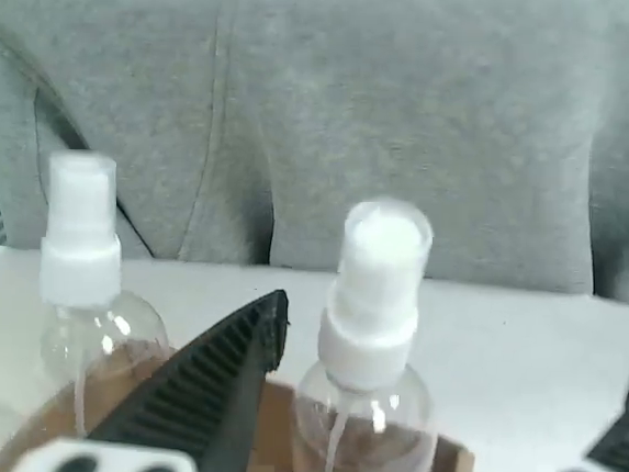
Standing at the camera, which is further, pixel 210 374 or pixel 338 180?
pixel 338 180

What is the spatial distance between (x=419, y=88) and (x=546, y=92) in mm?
60

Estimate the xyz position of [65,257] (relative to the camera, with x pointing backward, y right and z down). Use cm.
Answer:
(-15.0, -7.5, 0.6)

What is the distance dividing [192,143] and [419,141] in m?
0.135

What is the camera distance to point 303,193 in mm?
314

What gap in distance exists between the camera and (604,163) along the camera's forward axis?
0.868ft

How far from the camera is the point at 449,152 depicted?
0.271 metres

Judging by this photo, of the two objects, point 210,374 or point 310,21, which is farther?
point 310,21

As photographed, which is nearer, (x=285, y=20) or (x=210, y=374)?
(x=210, y=374)

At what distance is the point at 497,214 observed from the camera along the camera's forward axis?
0.960ft

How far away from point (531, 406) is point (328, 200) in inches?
6.34

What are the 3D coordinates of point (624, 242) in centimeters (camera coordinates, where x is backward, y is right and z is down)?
(-29.8, 18.7, 0.4)

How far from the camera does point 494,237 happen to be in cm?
30.4

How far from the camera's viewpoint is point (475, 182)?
0.280 meters

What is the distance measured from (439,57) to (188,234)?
0.205 meters

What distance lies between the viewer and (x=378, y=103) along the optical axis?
0.855ft

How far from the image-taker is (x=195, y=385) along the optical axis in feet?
0.311
